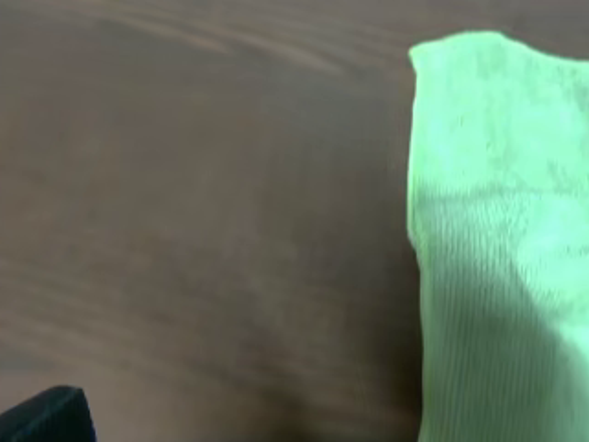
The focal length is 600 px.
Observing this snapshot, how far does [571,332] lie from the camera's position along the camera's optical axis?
23.7 centimetres

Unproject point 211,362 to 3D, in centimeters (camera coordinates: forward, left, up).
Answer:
(23.2, 3.0, -5.3)

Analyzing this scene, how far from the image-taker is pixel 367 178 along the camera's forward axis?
0.279m

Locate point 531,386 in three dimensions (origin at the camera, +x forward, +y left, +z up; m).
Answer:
(0.227, -0.093, -0.065)

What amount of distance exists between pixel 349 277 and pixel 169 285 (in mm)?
73

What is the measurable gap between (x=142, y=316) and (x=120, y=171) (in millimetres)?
73

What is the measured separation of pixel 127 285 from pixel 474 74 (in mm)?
206

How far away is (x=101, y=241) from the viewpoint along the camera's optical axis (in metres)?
0.259

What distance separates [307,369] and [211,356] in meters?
0.037

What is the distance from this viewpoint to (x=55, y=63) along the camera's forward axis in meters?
0.314

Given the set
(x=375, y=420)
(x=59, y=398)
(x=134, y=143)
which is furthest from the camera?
(x=134, y=143)

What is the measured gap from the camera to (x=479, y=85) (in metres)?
0.311

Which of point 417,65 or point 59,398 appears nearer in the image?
point 59,398

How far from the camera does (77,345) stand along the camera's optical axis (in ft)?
0.769

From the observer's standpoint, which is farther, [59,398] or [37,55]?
[37,55]

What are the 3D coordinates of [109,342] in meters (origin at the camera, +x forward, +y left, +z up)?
(0.235, 0.069, -0.046)

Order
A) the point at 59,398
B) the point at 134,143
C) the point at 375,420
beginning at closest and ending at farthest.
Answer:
the point at 59,398
the point at 375,420
the point at 134,143

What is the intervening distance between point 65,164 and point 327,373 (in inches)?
5.96

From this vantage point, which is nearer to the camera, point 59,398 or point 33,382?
point 59,398

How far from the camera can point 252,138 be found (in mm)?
291

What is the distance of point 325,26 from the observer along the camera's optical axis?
1.106ft

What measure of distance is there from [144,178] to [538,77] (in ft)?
0.701

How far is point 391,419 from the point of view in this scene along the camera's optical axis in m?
0.220
